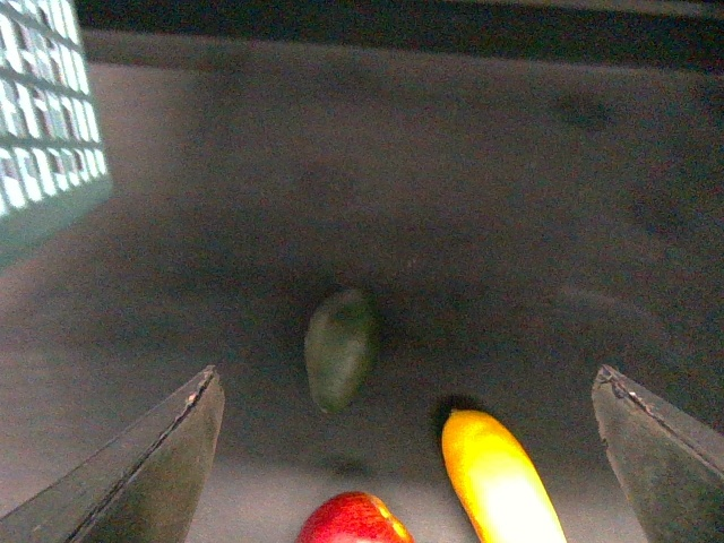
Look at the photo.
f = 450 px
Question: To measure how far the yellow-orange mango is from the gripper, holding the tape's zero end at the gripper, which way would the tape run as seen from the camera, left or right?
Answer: right

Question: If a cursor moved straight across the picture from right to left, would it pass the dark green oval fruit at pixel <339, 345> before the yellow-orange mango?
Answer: no

